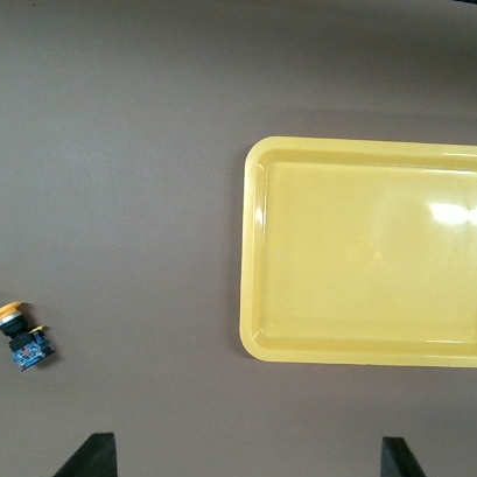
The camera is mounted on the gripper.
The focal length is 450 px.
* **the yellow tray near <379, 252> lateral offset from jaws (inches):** right 5.3
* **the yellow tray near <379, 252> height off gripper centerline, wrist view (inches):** up 2.0
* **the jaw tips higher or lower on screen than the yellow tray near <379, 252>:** lower
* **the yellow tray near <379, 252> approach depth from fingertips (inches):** 15.9
